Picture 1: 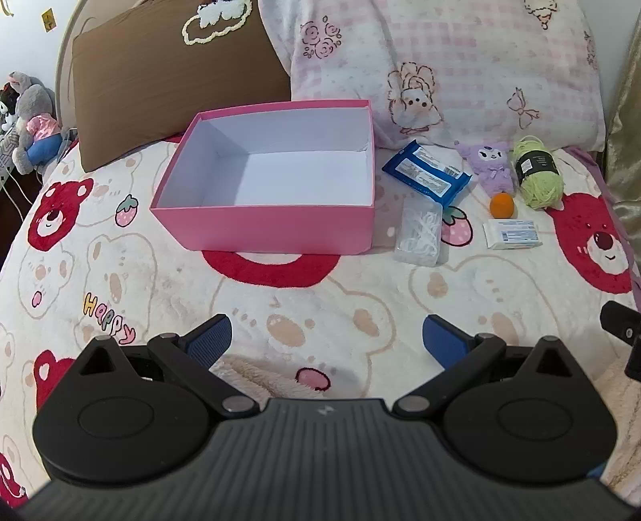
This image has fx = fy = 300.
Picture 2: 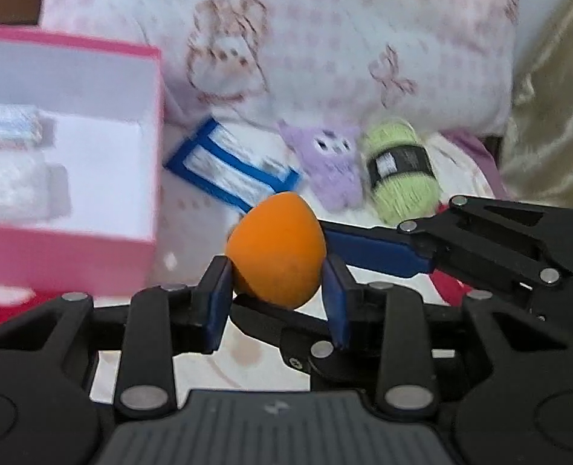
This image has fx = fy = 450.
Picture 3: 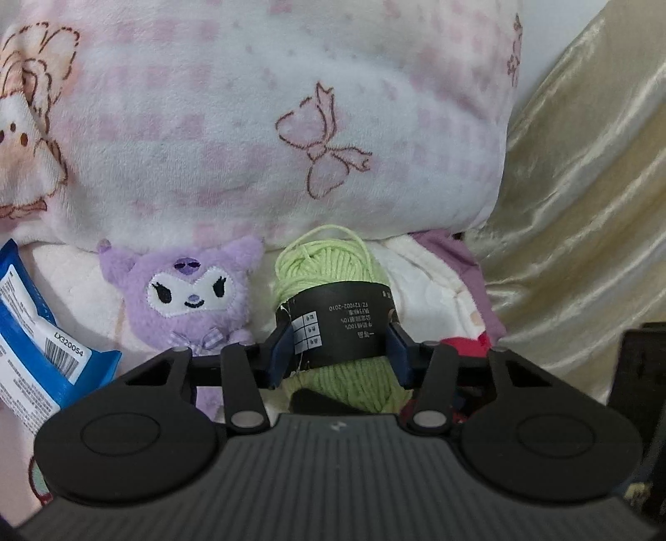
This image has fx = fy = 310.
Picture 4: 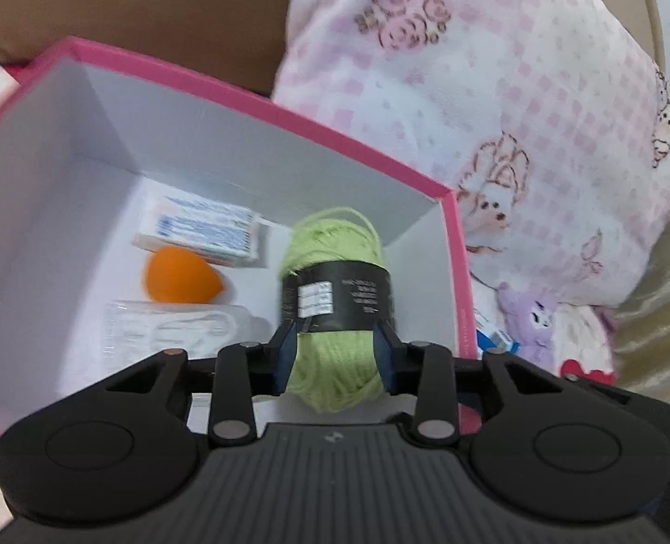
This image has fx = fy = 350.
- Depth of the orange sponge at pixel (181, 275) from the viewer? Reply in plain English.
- About 200 mm.
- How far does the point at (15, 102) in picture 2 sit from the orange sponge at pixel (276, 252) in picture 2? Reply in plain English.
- Estimated: 395 mm.
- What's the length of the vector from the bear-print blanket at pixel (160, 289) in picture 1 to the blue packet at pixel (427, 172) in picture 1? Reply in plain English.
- Roughly 447 mm in a straight line.
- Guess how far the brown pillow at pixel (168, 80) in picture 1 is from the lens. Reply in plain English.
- It's about 486 mm away.
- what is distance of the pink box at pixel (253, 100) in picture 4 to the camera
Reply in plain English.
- 187 mm.
